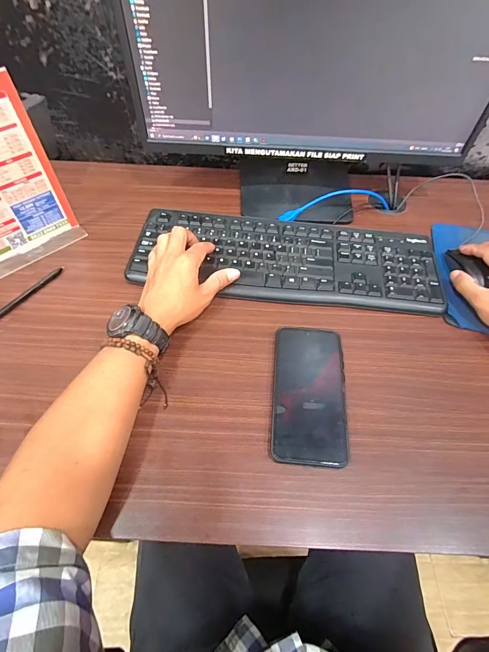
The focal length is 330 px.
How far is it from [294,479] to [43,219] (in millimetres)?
494

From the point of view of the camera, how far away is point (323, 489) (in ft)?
1.08

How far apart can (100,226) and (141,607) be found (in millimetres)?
566

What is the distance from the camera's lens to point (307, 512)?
0.32m

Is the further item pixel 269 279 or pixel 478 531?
pixel 269 279

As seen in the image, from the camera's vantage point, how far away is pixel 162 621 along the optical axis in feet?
1.41

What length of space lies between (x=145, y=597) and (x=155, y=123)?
26.60 inches

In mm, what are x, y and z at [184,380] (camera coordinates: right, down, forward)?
(-70, 65, 390)

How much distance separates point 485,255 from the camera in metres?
0.44

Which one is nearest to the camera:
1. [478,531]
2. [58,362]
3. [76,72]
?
[478,531]

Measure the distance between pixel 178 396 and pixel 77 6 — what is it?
568mm

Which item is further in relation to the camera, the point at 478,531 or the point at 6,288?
the point at 6,288

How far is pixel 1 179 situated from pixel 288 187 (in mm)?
424

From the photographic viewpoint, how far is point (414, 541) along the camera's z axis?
1.017ft

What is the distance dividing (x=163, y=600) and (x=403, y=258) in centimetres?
57.5

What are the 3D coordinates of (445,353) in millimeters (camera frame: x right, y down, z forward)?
(258, 35, 426)

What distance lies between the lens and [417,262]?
478mm

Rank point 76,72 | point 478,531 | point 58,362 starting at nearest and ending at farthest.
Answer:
point 478,531
point 58,362
point 76,72

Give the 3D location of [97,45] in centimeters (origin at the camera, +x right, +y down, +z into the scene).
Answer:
(-22.5, -43.0, 50.8)

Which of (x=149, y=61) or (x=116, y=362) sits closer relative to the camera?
(x=116, y=362)

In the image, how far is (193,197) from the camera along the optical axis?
58.8cm

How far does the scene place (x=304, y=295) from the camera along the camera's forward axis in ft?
1.47

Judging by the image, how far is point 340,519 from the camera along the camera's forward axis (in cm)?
31.5
